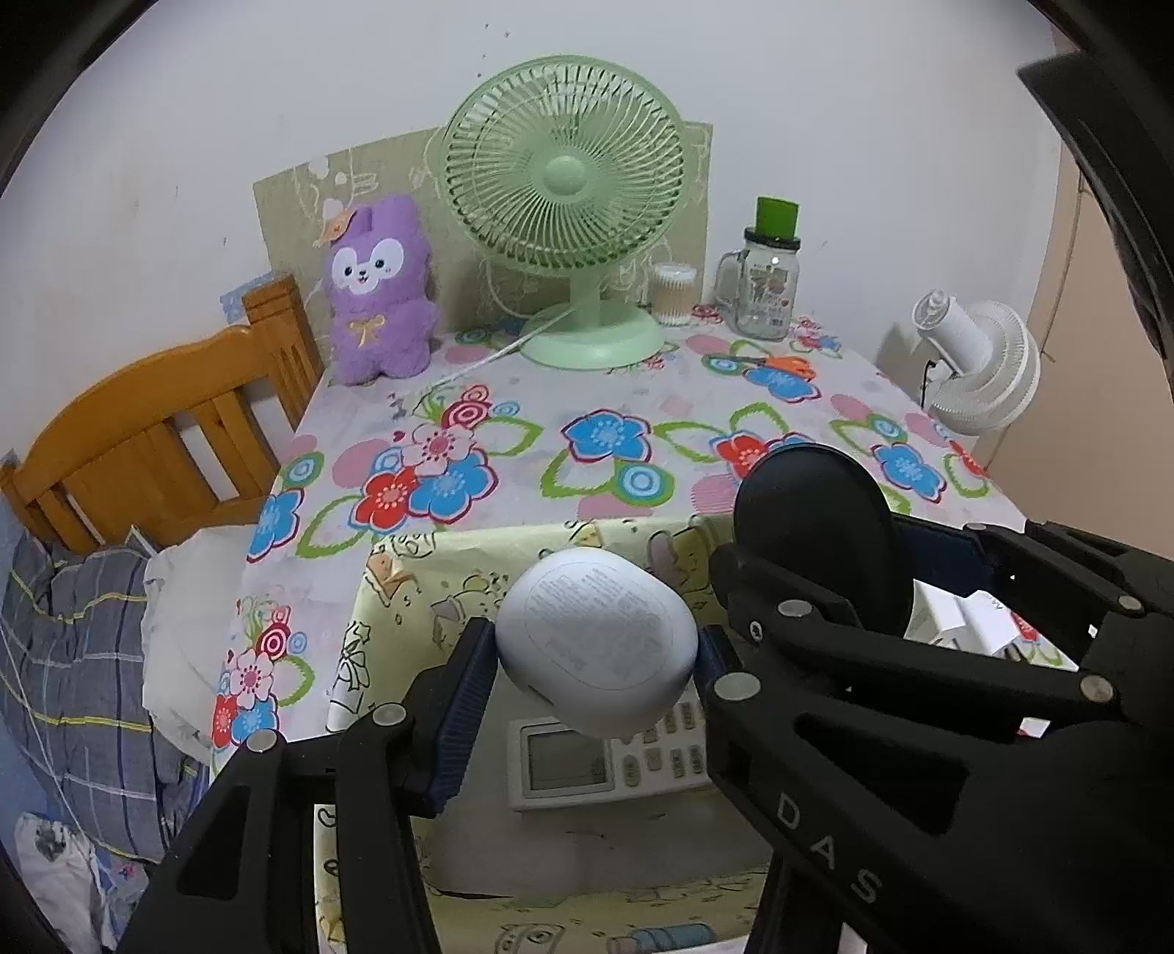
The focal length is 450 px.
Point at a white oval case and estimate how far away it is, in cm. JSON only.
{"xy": [596, 646], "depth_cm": 10.5}
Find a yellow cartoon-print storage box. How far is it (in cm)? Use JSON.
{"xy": [412, 588], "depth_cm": 18.3}
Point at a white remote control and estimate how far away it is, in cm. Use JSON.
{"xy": [610, 756], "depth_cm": 17.1}
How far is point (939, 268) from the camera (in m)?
0.617
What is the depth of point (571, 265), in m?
0.368
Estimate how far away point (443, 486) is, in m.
0.342
